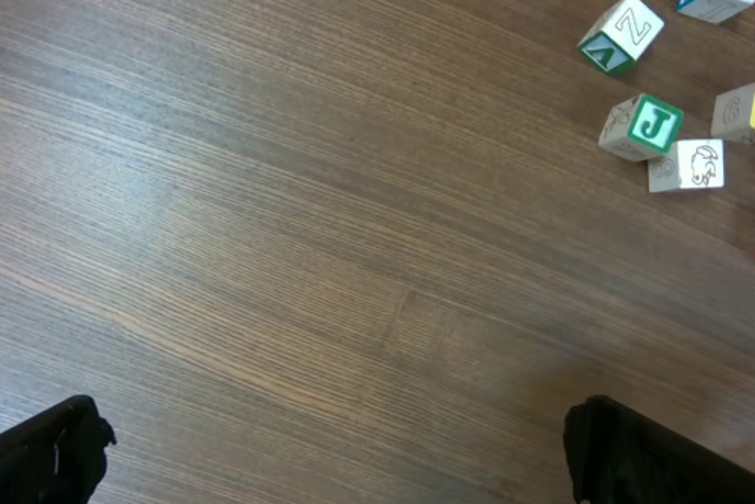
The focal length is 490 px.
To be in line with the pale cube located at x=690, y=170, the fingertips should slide 22.0 cm right.
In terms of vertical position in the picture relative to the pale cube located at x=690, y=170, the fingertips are further down.
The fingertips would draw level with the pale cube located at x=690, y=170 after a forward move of 22.8 cm.
